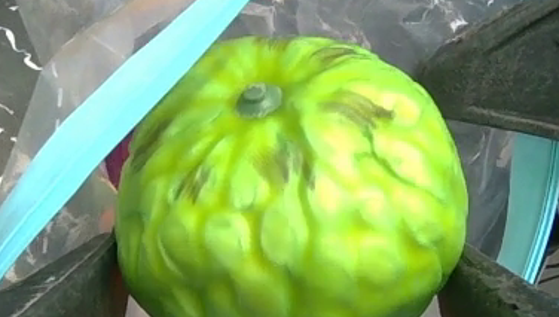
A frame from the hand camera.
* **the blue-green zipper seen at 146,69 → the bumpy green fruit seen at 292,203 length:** 3.9 cm
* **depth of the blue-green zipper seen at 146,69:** 12.0 cm
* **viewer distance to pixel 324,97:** 11.5 cm
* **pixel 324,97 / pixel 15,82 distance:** 31.7 cm
